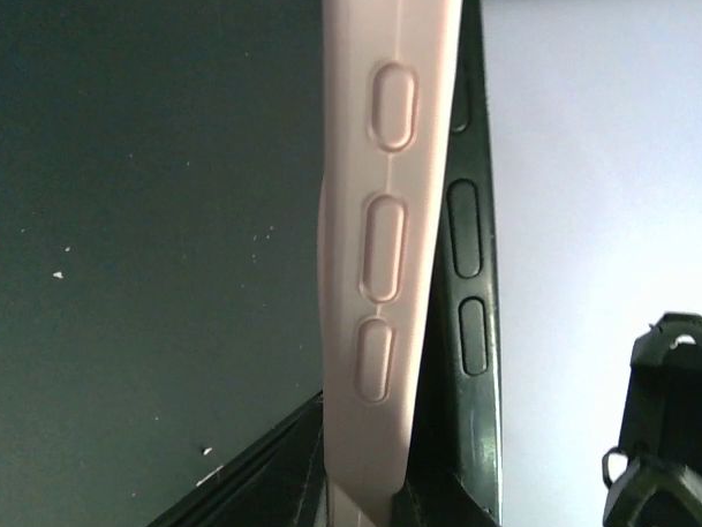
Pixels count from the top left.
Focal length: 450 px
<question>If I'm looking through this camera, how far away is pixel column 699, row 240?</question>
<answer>About 0.65 m from the camera.</answer>
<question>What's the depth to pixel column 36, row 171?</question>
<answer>Its depth is about 0.27 m.</answer>
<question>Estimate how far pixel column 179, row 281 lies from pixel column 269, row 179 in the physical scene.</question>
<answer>Around 0.19 m, point to point.</answer>
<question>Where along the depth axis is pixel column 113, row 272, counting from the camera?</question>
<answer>That's 0.34 m.</answer>
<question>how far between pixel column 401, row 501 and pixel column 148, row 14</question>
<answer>About 0.40 m apart.</answer>
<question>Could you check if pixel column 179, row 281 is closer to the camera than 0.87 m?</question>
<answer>Yes.</answer>
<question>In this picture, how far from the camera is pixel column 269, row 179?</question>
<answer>Estimated at 0.55 m.</answer>
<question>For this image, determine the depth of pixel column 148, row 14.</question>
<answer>I'd estimate 0.35 m.</answer>
